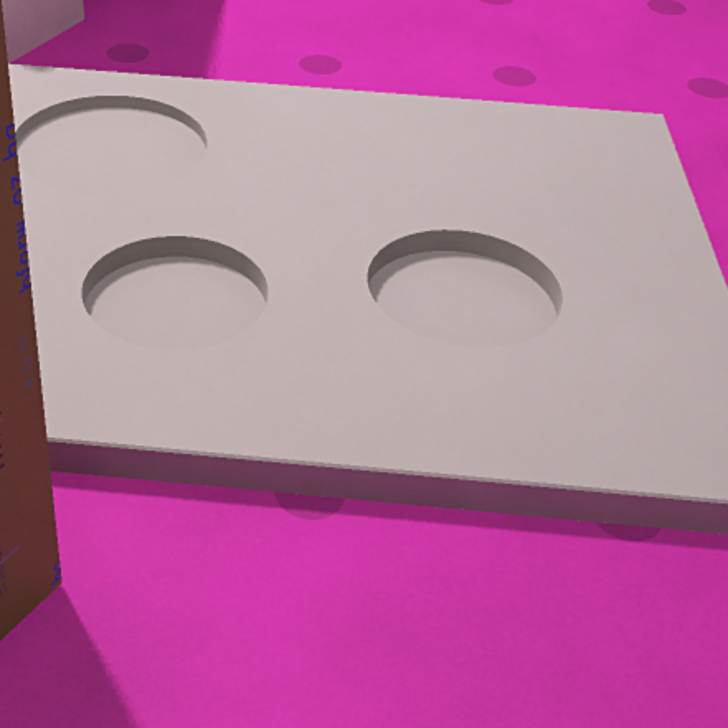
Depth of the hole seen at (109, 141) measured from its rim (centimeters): 0.4
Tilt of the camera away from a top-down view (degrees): 50
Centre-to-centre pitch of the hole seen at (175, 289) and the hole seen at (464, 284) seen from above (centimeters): 6.3
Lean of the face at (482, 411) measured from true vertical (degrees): 90
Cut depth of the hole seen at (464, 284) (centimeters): 0.6
